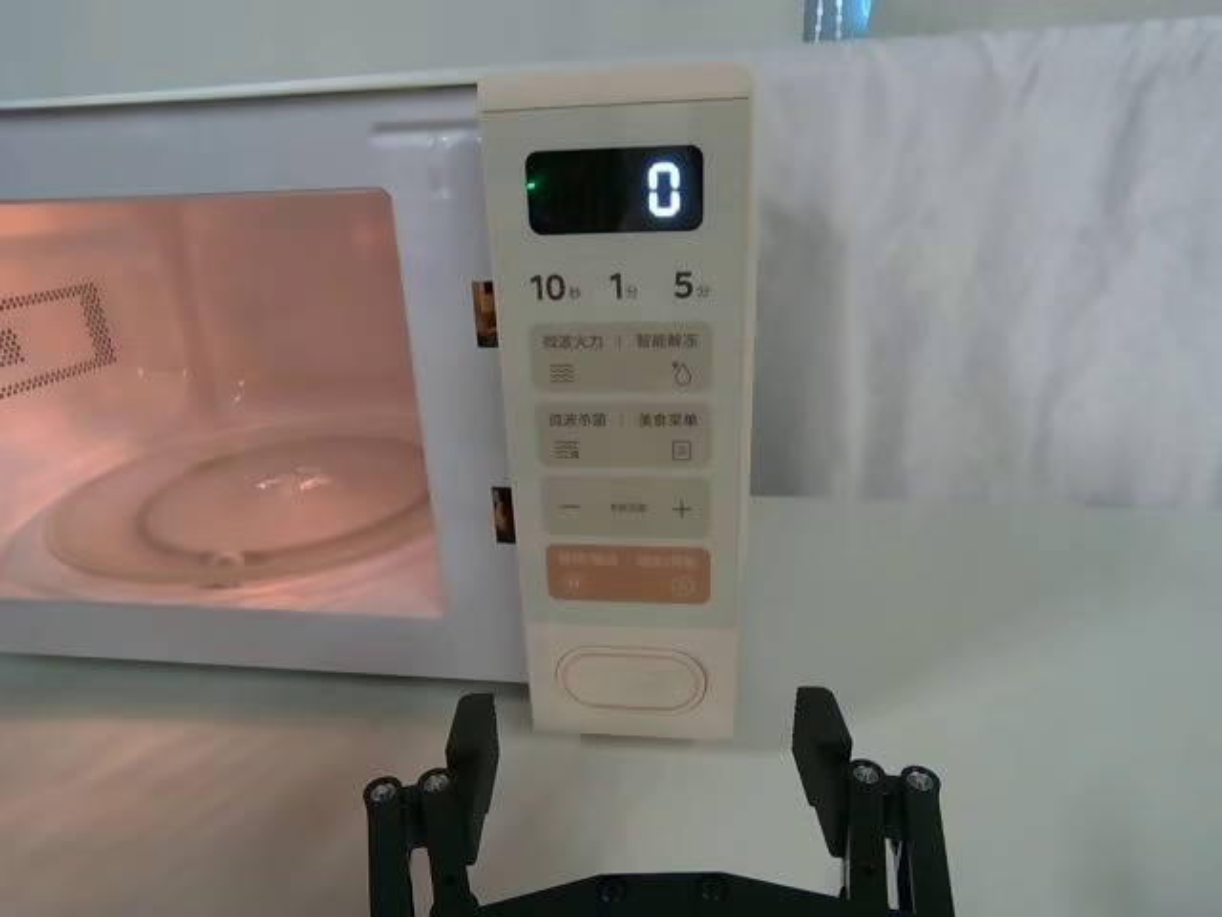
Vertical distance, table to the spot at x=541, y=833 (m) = 0.00
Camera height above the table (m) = 0.23
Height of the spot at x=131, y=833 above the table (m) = 0.00
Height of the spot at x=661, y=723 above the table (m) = 0.02
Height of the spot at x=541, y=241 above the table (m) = 0.21
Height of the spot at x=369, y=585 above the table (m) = 0.04
